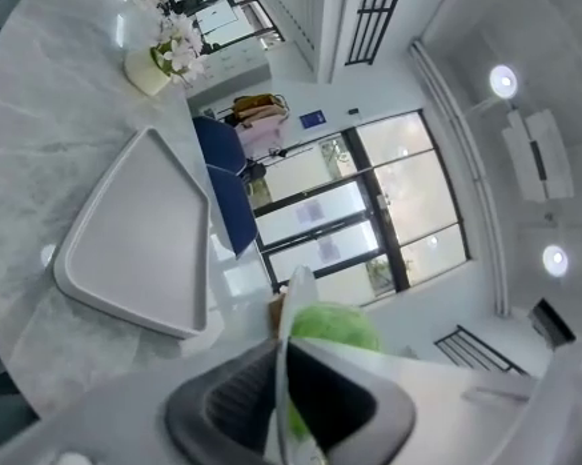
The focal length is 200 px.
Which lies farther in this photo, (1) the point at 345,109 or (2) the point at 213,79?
(1) the point at 345,109

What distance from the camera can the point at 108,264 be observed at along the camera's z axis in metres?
0.207

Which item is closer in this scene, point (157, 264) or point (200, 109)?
point (157, 264)

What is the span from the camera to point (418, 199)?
3919mm

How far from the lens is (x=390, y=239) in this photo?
13.098 feet

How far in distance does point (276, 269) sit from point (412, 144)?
398.7 cm

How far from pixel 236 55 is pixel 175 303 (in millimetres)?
4582

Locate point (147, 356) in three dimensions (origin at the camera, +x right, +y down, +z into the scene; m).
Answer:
(-0.206, 0.180, 0.219)

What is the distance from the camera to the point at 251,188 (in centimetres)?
394.4

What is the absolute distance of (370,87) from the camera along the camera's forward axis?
3554mm

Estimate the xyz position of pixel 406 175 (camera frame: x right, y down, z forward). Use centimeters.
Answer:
(244.8, -121.4, 388.6)

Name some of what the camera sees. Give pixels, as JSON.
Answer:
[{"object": "vegetable", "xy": [337, 331]}]

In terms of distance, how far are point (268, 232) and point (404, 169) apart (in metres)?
3.146

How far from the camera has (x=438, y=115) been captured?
3.431 meters

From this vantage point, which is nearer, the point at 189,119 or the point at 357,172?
the point at 189,119

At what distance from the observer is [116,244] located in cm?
22.9

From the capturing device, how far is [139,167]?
1.042 ft

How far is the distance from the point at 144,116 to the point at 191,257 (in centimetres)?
37.4
